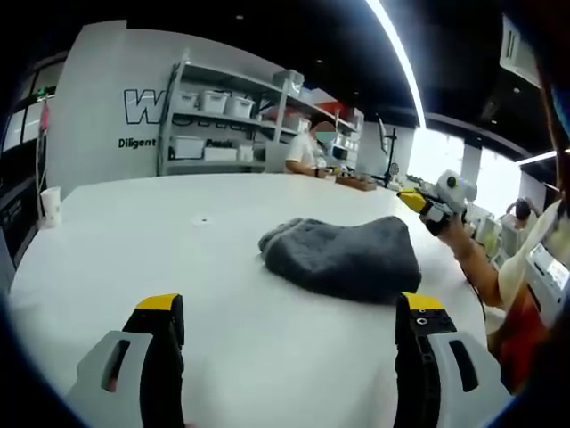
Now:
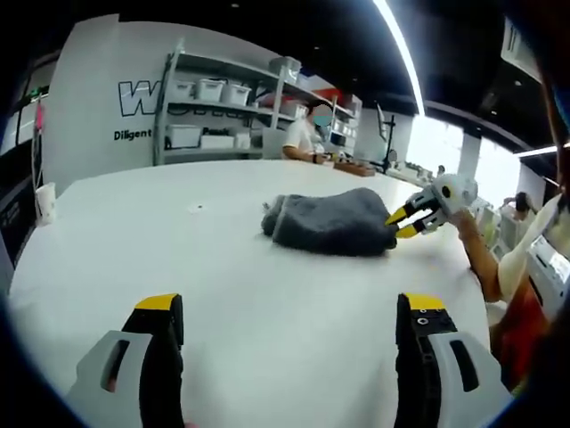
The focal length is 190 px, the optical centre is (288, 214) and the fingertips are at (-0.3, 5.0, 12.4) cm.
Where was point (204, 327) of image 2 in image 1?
[206, 339]
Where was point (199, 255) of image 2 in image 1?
[202, 268]
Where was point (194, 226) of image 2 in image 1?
[196, 239]
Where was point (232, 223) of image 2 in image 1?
[236, 238]
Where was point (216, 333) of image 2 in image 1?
[218, 346]
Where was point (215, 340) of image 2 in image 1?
[217, 352]
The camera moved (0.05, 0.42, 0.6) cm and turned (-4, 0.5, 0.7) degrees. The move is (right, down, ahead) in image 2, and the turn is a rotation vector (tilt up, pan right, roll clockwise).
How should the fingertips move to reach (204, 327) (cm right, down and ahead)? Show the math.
Match in image 1: (206, 339)
Lens distortion: too large to triangulate
Depth by eye ≈ 14.1 cm
Right of the camera ≈ -7.9 cm
Down from the camera ≈ 10.6 cm
Offset = (right, down, depth) - fingertips = (-7.9, 10.6, 14.1) - (-0.3, 5.0, 12.4) = (-7.6, 5.6, 1.7) cm
Between the fingers? no
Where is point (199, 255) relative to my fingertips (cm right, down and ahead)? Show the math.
Match in image 1: (202, 268)
Lens distortion: small
Corrected for the turn = (202, 268) rotated by (4, -0.5, -0.7) degrees = (202, 255)
Parallax in x = 202 - 199 = 3 px, too small to triangulate
Depth by eye ≈ 23.8 cm
Right of the camera ≈ -12.3 cm
Down from the camera ≈ 5.7 cm
Offset = (right, down, depth) - fingertips = (-12.3, 5.7, 23.8) - (-0.3, 5.0, 12.4) = (-12.0, 0.7, 11.4) cm
Between the fingers? no
